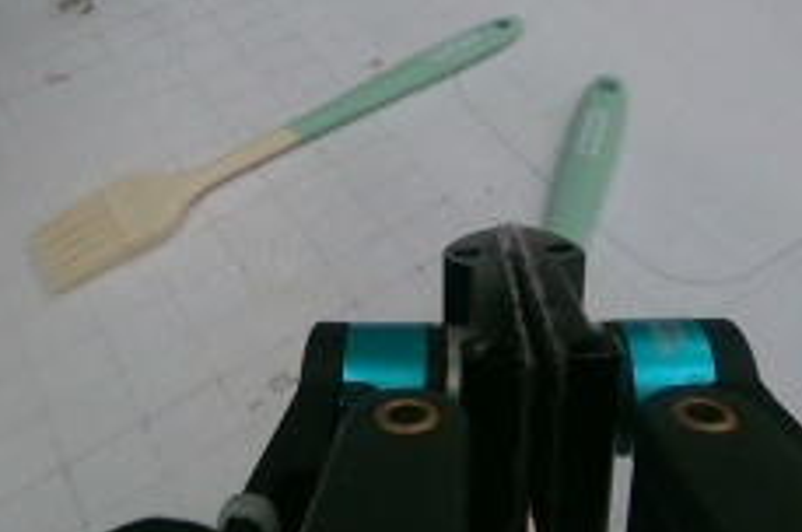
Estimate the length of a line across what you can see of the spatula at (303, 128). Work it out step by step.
Physical size ~ 20.2 cm
Edge pixels: (36, 262), (518, 21)
Size in pixels = sqrt((518 - 36)**2 + (262 - 21)**2) = 539 px
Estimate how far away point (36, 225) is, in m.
0.272
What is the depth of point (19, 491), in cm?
21.0
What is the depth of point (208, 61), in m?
0.321
